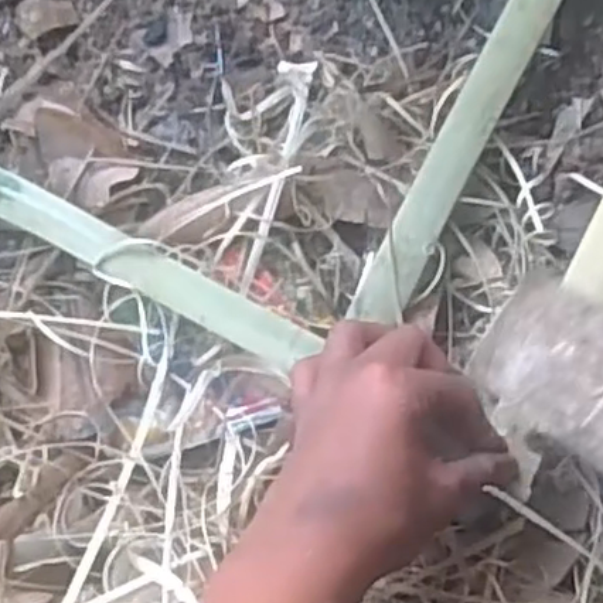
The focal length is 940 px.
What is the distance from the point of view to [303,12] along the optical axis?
53.4cm

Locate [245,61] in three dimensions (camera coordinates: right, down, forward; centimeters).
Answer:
(-3.0, -13.1, 52.7)

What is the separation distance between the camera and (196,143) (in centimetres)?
51.5

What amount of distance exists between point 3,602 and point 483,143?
1.070 feet

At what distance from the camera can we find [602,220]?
1.492 ft

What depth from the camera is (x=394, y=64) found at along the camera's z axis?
504 mm

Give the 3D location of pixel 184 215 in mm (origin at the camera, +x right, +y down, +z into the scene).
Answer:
(-59, -43, 487)

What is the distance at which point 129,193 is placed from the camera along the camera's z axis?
0.50 metres

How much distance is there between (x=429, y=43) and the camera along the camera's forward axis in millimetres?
526

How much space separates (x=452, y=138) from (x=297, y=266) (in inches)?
4.03

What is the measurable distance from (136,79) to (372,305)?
183 mm

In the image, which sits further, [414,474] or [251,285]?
[251,285]

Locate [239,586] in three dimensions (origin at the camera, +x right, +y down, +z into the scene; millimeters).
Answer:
(-22, 100, 325)

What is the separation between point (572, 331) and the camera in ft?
0.97

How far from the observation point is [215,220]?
48.7 cm

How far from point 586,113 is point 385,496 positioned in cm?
26.6

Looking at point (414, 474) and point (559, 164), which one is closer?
point (414, 474)

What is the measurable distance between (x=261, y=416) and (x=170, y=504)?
0.07m

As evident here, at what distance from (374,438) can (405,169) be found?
18.6 centimetres

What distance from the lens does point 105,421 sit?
0.46m
